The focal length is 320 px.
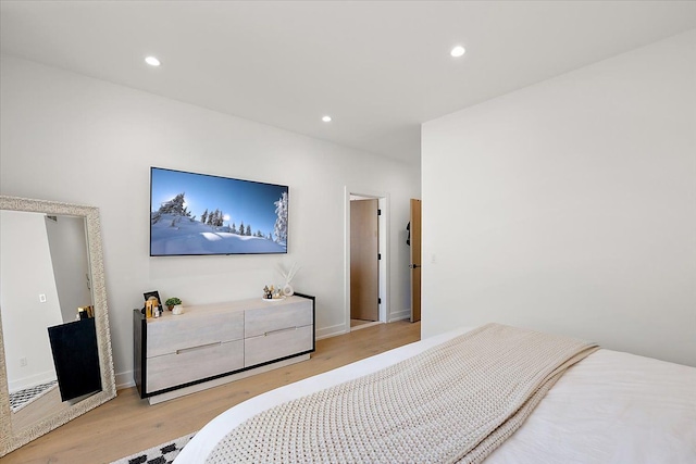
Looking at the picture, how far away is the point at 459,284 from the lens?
3.13m

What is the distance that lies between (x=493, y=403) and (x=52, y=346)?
2.81m

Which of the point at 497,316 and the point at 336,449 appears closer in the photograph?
the point at 336,449

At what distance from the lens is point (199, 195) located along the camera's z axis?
3.11 meters

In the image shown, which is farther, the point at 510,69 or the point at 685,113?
the point at 510,69

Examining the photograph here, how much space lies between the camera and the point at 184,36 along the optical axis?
209cm

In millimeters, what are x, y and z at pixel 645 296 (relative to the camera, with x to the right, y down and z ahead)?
(1985, 428, 2121)

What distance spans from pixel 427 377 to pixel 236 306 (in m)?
2.25

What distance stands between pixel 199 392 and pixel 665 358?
11.1 ft

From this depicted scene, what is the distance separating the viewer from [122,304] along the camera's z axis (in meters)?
2.74

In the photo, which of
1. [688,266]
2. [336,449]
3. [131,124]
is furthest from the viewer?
[131,124]

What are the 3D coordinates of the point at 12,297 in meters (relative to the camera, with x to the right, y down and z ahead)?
(-2.16, 0.42, 2.04)

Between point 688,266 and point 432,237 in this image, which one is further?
point 432,237

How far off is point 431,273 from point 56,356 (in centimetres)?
317

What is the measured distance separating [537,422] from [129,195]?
3.23 metres

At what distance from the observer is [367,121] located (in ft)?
11.5

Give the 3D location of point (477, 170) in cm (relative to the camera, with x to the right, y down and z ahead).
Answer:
(124, -59, 303)

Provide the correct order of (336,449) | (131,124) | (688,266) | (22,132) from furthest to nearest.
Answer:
(131,124) → (22,132) → (688,266) → (336,449)

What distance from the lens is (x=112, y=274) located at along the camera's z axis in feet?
8.86

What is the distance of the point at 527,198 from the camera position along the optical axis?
269cm

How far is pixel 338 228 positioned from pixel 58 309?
2.90 metres

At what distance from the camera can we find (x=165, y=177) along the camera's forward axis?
115 inches

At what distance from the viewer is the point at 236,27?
2016 mm
